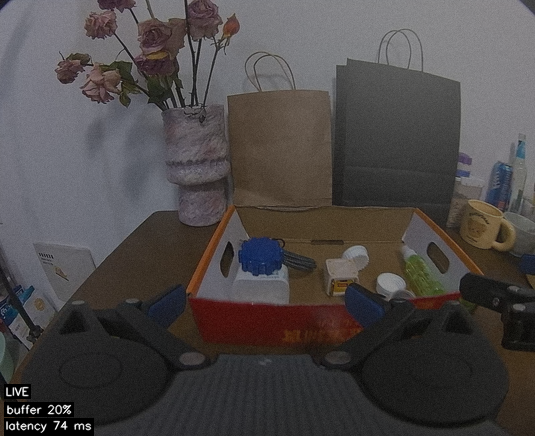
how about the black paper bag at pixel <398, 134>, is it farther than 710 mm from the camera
Nope
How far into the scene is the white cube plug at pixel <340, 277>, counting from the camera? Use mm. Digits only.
293
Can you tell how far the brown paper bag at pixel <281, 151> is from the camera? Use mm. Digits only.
474
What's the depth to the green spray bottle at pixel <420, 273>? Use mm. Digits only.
295
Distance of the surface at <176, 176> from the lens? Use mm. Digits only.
449
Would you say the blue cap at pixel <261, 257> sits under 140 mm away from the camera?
Nope
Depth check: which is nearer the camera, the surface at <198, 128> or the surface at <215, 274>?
surface at <215, 274>
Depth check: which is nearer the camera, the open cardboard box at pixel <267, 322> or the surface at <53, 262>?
open cardboard box at pixel <267, 322>
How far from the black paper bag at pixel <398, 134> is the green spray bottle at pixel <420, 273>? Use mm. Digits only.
256
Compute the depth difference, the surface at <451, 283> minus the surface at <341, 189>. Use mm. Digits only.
-194
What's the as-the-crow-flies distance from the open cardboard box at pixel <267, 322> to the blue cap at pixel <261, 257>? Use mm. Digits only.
85
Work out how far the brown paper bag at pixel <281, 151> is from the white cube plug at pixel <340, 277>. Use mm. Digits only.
282
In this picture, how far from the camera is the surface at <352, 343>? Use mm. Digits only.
66
